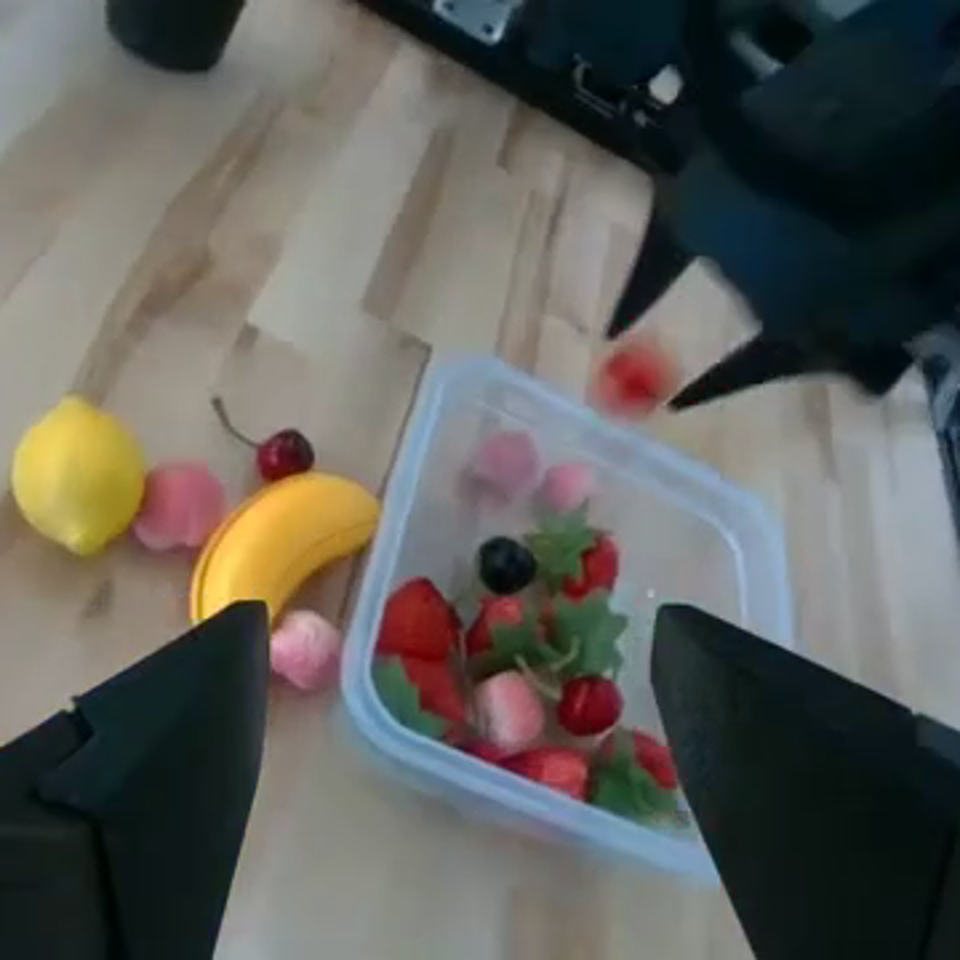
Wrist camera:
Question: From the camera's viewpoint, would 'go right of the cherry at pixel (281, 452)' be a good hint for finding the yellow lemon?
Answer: no

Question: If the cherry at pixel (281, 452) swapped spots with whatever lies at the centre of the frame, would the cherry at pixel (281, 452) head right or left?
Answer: right

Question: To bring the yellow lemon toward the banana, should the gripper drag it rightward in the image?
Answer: yes

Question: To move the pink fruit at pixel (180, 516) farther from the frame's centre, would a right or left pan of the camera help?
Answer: right

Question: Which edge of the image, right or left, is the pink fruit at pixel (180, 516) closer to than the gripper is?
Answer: left

